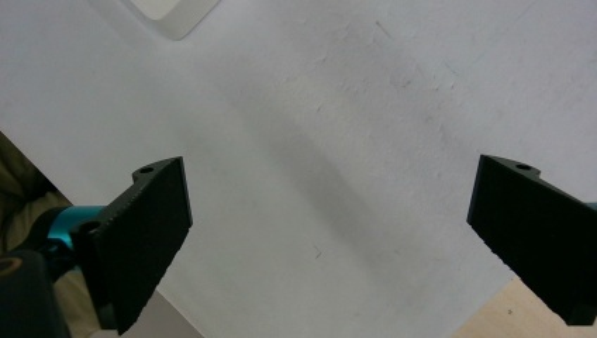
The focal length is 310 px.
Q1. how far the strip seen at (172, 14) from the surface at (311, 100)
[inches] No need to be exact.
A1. Approx. 4 inches

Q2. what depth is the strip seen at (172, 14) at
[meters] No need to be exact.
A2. Approx. 0.18 meters

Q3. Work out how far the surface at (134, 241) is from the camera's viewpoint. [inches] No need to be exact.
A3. Approx. 3 inches

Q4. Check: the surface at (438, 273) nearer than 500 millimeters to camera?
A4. Yep

